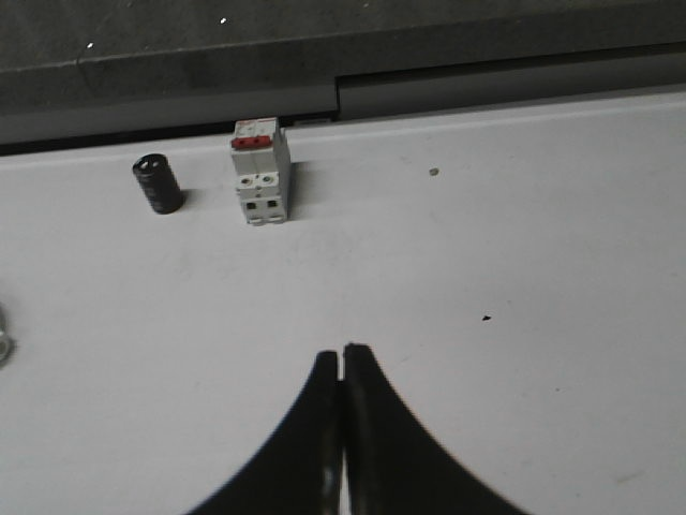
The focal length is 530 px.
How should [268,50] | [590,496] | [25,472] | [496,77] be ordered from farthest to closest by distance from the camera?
[496,77] > [268,50] > [25,472] > [590,496]

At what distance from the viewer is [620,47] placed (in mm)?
487

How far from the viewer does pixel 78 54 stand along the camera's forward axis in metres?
0.48

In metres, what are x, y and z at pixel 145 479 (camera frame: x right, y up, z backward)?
(-0.115, -0.139, -0.316)

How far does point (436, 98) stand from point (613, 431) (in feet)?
1.11

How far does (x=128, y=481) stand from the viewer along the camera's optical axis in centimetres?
31.6

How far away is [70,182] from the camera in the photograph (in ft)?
1.71

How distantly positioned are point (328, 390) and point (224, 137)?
485mm

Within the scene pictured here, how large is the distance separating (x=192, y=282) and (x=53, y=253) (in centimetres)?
13.7

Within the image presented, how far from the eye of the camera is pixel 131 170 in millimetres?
524

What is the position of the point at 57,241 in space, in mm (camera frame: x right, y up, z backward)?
(-247, 3, -467)

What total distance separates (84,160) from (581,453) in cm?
50.9

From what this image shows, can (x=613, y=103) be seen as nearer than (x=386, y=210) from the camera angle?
No

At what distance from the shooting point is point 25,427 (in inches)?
13.68

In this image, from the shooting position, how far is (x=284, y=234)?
44.2 centimetres

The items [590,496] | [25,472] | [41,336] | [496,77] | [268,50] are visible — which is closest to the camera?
[590,496]

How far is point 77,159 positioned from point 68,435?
0.31 m

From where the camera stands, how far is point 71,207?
0.50 m

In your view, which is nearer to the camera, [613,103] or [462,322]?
[462,322]

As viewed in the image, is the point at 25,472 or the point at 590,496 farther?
the point at 25,472

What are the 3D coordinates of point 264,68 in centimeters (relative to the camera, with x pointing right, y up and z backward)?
(-6.8, 16.0, -48.1)

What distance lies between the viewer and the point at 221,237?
0.45 meters

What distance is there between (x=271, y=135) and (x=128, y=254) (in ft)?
0.52
